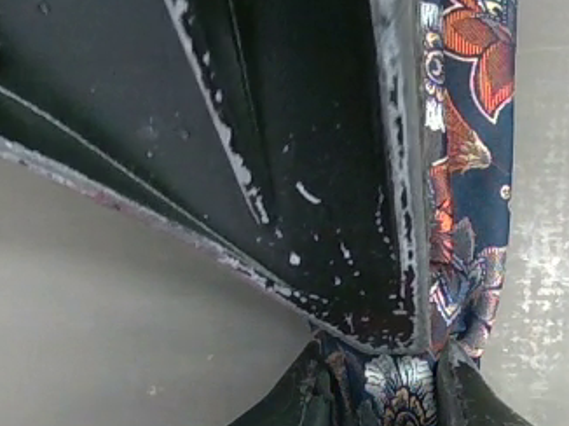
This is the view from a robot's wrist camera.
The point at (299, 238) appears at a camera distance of 103 millimeters.
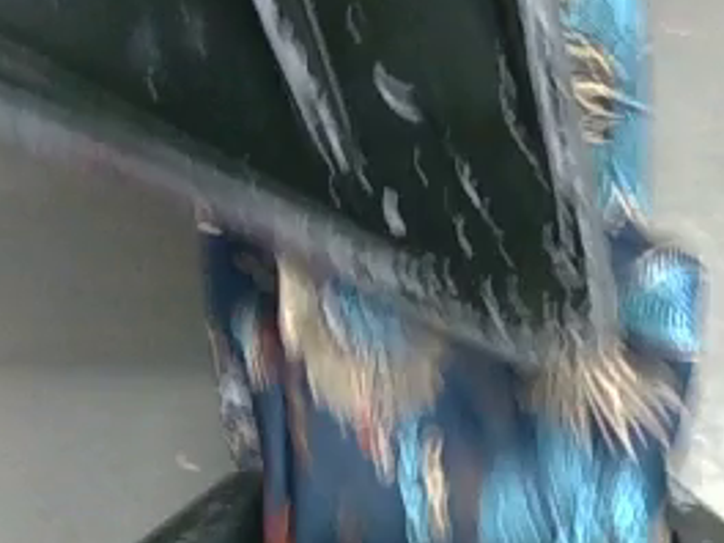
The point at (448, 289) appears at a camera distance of 104 millimeters.
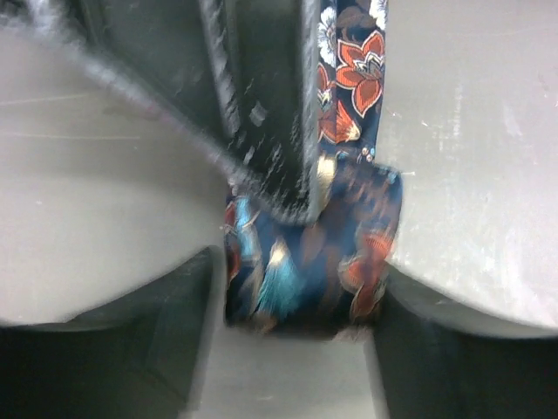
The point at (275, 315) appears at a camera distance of 103 millimeters.
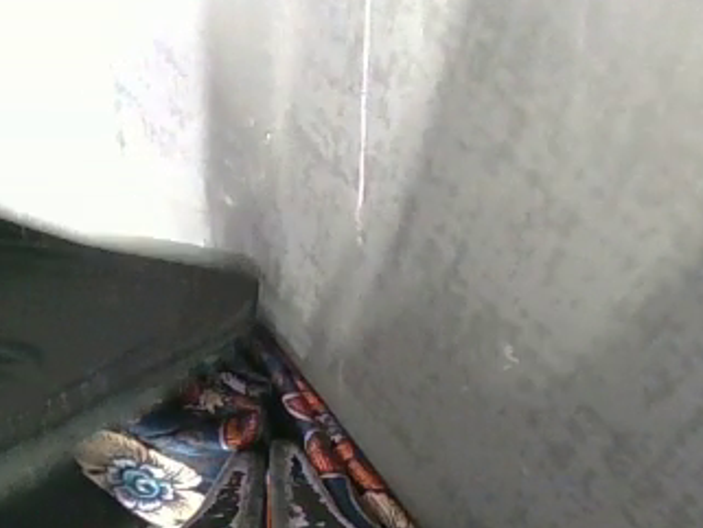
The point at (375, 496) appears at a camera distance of 127 millimeters.
